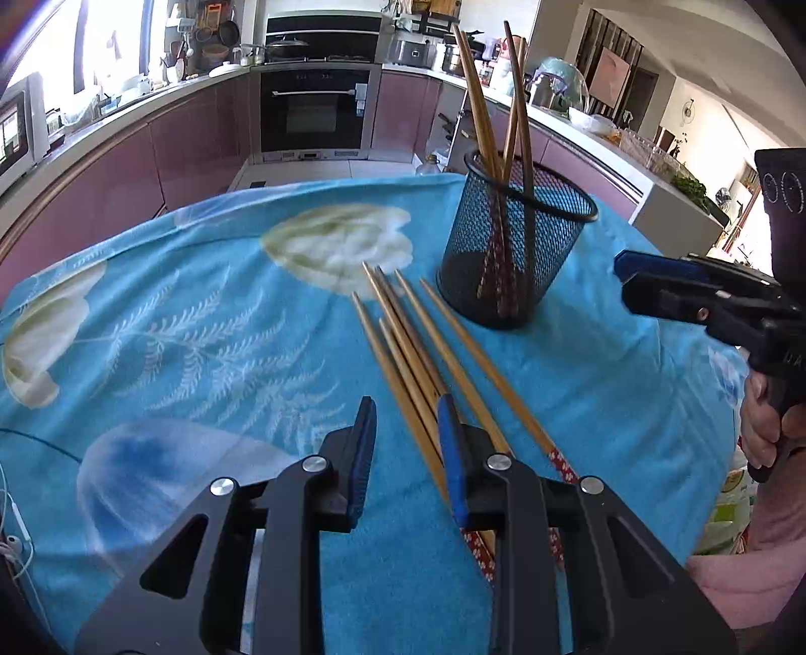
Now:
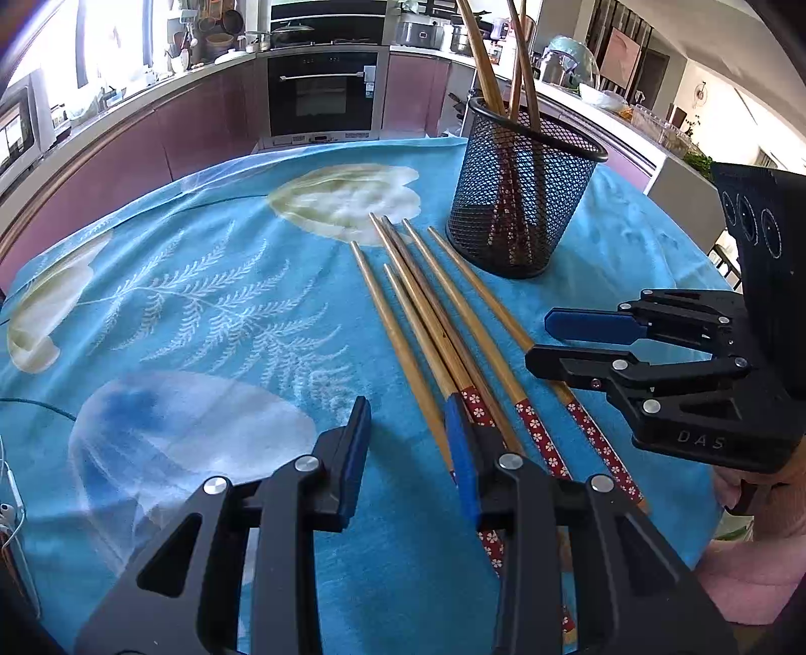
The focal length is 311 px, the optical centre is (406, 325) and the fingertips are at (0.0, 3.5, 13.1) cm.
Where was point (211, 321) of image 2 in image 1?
[213, 374]
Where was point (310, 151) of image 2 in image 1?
[303, 189]
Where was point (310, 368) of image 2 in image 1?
[311, 424]
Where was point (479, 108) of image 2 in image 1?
[475, 165]
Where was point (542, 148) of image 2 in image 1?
[535, 212]
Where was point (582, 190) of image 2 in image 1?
[570, 246]
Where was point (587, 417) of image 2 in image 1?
[565, 465]
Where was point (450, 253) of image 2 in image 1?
[440, 306]
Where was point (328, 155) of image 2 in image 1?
[321, 194]
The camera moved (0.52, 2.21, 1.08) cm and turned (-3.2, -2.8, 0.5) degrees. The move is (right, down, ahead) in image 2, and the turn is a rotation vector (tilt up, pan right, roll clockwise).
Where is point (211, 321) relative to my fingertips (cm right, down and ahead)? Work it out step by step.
In image 1: (213, 374)
Lens distortion: too large to triangulate
Estimated depth ≈ 14.7 cm
Right of the camera ≈ -10.7 cm
Down from the camera ≈ -0.2 cm
From the fingertips = (right, down, depth) - fingertips = (-10.7, -0.2, 14.7) - (0.0, 3.5, 13.1) = (-10.7, -3.7, 1.6) cm
Between the fingers? no
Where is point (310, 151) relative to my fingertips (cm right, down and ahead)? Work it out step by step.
In image 1: (303, 189)
Lens distortion: too large to triangulate
Estimated depth ≈ 25.5 cm
Right of the camera ≈ -9.2 cm
Down from the camera ≈ -16.7 cm
From the fingertips = (right, down, depth) - fingertips = (-9.2, -16.7, 25.5) - (0.0, 3.5, 13.1) = (-9.2, -20.2, 12.4) cm
Between the fingers? no
